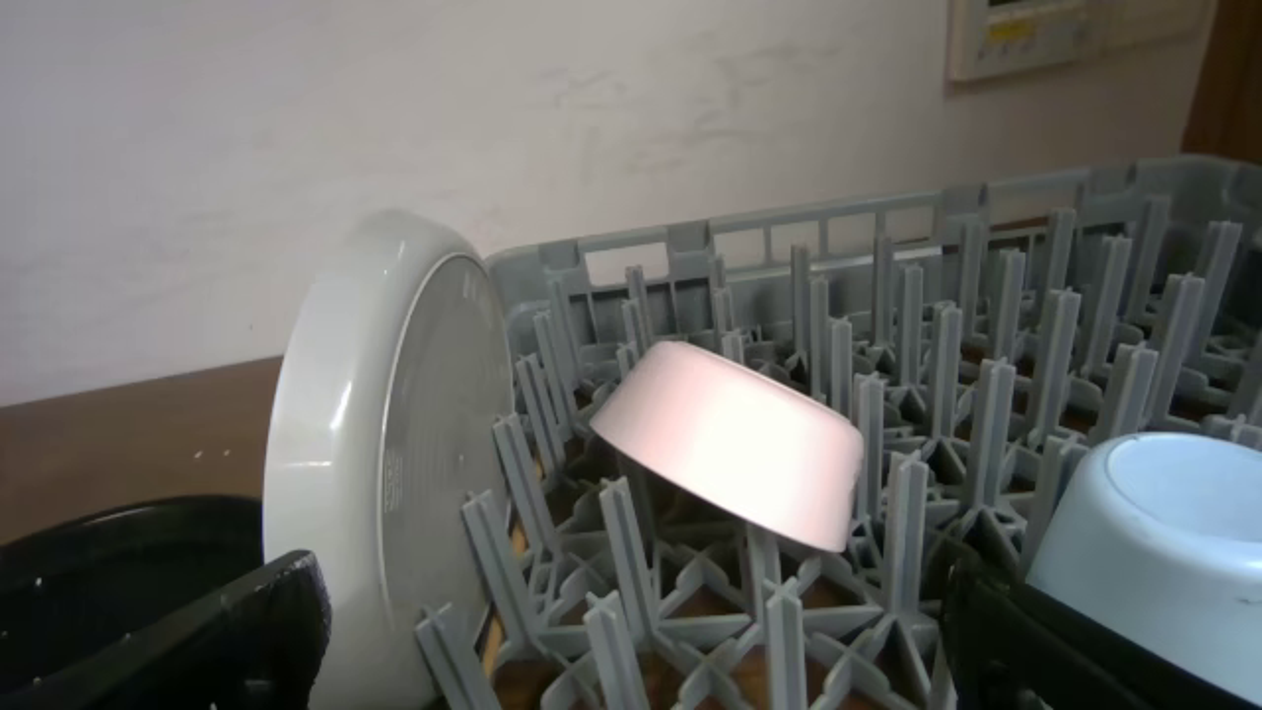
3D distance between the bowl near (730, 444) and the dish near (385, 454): 12.0cm.
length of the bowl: 10.5cm.
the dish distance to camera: 20.1cm.
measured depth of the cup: 16.2cm.
